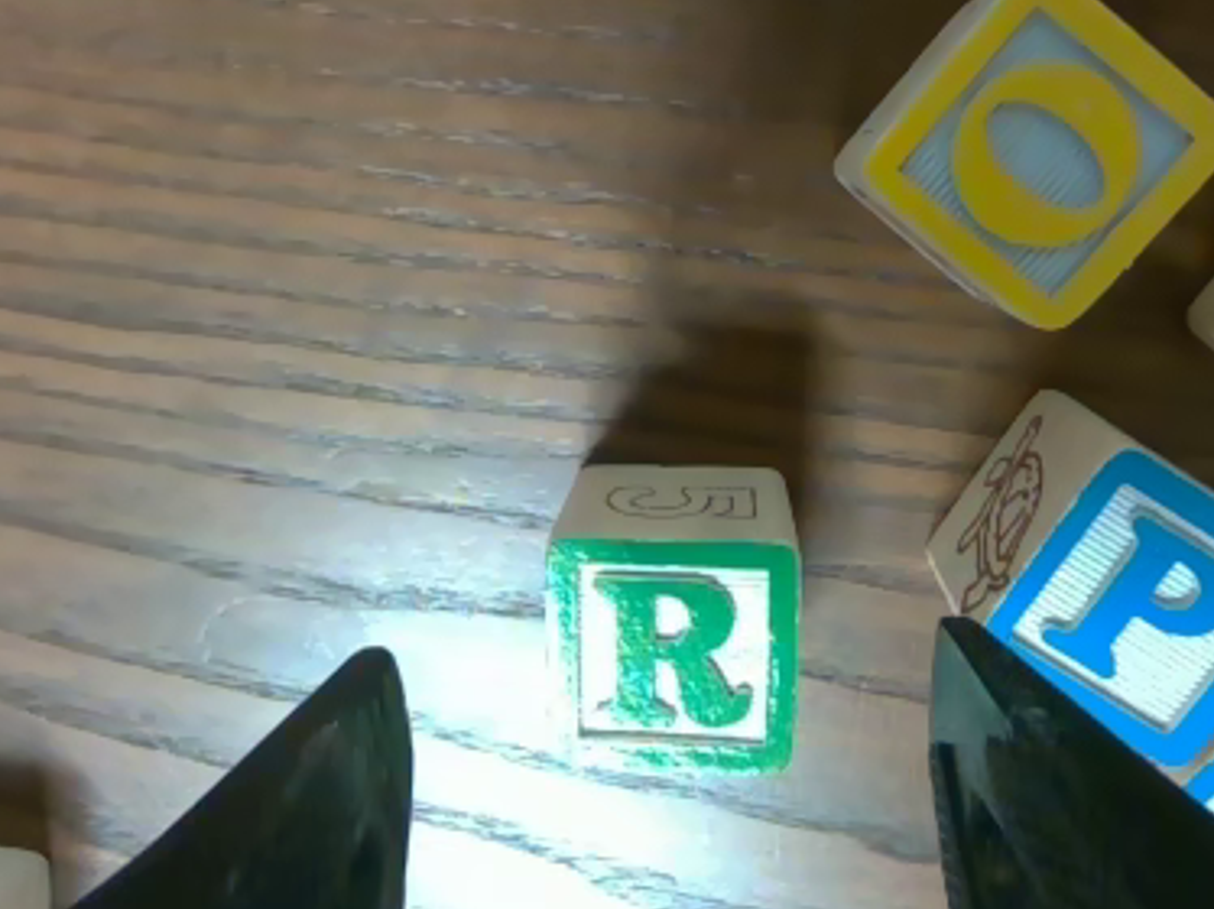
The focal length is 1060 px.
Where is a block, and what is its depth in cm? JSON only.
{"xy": [1043, 144], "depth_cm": 11.3}
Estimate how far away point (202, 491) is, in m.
0.159
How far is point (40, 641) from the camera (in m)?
0.166
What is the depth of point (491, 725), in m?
0.162
